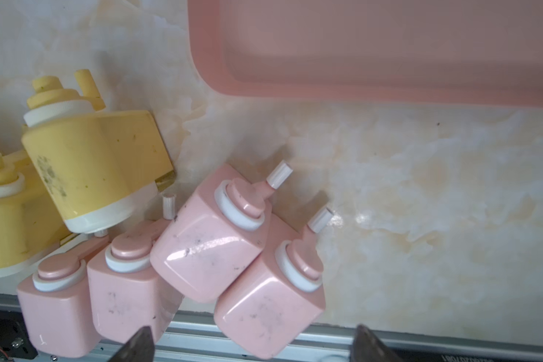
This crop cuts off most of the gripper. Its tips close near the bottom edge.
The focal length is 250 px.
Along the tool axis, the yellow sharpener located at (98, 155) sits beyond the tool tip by 3.1 inches.
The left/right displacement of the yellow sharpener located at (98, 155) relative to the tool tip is 3.7 inches left.
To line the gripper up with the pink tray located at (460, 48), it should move 5.2 inches right and 4.0 inches up.
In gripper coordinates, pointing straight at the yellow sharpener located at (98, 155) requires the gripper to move up.
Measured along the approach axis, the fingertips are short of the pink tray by 4.8 inches.
